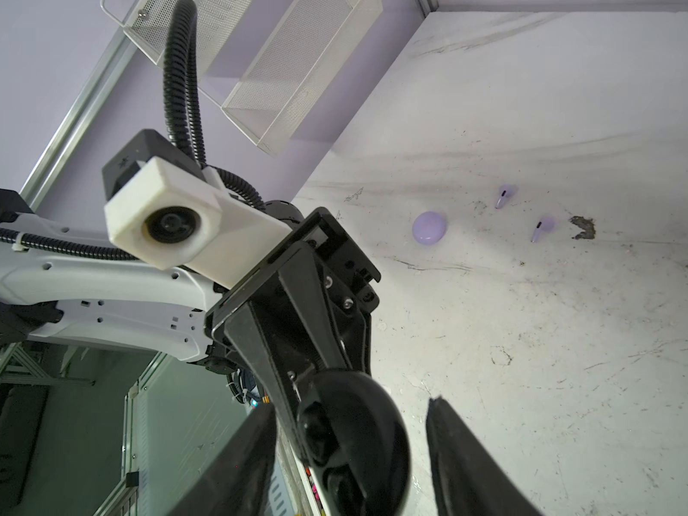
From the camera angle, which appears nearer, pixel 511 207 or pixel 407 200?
pixel 511 207

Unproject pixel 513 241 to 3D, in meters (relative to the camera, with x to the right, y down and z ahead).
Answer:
(0.220, -0.020, 0.372)

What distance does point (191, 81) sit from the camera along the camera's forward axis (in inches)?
5.53

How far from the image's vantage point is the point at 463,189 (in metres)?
0.442

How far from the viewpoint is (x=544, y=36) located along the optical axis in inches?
17.52

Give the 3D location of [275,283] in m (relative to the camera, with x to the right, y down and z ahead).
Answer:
(-0.038, 0.013, 0.161)

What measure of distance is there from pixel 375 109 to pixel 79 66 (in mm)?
535

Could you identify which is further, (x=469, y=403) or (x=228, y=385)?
(x=228, y=385)

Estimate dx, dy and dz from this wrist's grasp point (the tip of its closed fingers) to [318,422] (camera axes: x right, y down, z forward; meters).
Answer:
(-0.009, 0.006, 0.006)

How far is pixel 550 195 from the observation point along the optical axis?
36.4 centimetres

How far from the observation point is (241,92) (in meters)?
0.570

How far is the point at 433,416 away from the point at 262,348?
8.4 centimetres

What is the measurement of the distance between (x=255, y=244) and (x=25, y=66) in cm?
58.4

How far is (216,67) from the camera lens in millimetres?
542

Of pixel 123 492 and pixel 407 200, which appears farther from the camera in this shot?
pixel 123 492

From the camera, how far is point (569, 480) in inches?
10.68

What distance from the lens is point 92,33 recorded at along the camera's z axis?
454 millimetres

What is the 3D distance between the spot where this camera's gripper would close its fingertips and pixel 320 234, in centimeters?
10.1

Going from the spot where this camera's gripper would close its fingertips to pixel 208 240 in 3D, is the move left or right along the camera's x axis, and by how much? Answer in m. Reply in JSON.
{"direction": "left", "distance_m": 0.060}

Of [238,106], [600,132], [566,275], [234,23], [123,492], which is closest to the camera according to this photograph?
[566,275]

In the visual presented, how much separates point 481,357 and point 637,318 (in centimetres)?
15.0

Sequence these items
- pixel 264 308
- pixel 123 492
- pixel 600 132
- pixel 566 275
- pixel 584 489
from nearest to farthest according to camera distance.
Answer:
pixel 264 308, pixel 584 489, pixel 566 275, pixel 600 132, pixel 123 492

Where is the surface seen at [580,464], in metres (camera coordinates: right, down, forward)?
(0.219, 0.179, 0.271)

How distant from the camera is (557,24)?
438mm

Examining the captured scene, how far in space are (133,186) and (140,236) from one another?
18 millimetres

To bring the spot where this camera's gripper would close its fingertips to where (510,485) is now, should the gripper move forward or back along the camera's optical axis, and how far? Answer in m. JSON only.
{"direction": "back", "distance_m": 0.034}

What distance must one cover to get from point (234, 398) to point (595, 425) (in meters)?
0.566
